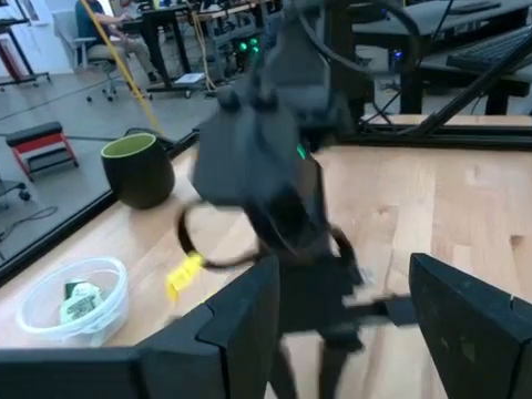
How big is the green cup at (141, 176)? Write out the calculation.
Actual size ≈ 12.5 cm
Edge pixels: (125, 137), (154, 206)
Apparent size = √((154 - 125)² + (206 - 137)²) = 75 px
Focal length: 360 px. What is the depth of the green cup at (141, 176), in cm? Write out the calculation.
Distance = focal length × actual size / apparent size = 360 × 12.5 / 75 = 60.0 cm
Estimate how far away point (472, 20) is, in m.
1.050
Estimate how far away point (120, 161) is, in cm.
54.8
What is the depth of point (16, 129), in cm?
401.5
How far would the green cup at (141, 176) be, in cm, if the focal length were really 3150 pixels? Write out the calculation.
Distance = focal length × actual size / apparent size = 3150 × 12.5 / 75 = 525.0 cm
